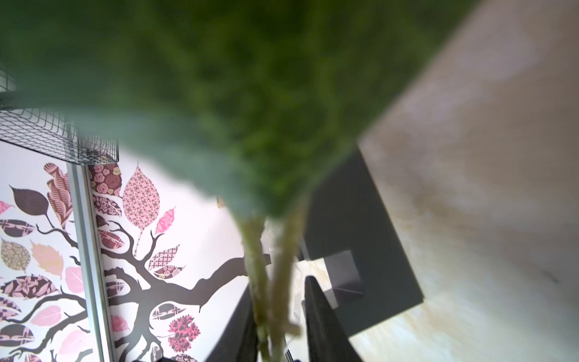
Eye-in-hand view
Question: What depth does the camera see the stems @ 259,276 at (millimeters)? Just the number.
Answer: 81

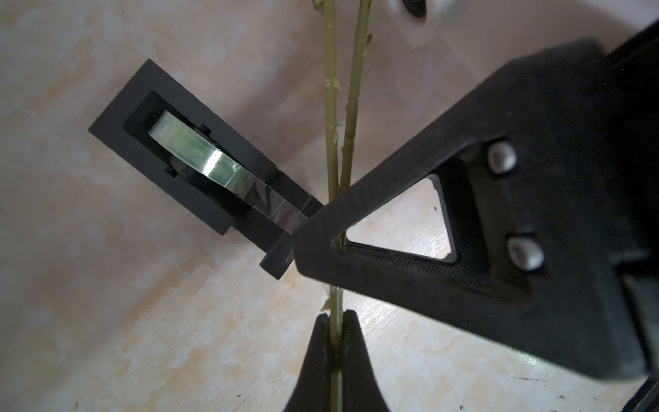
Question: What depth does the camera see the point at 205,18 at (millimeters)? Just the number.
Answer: 165

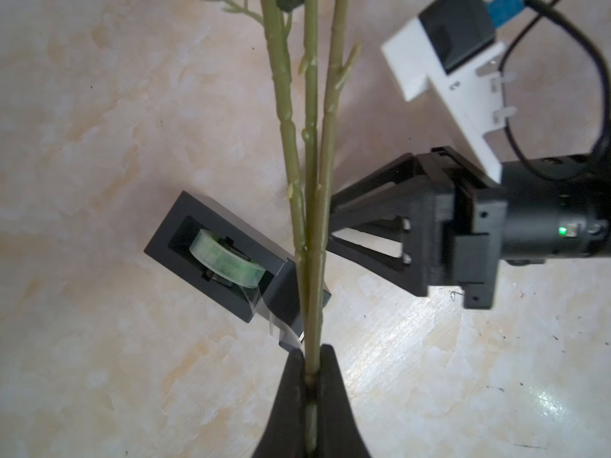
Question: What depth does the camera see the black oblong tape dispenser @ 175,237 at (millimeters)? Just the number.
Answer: 160

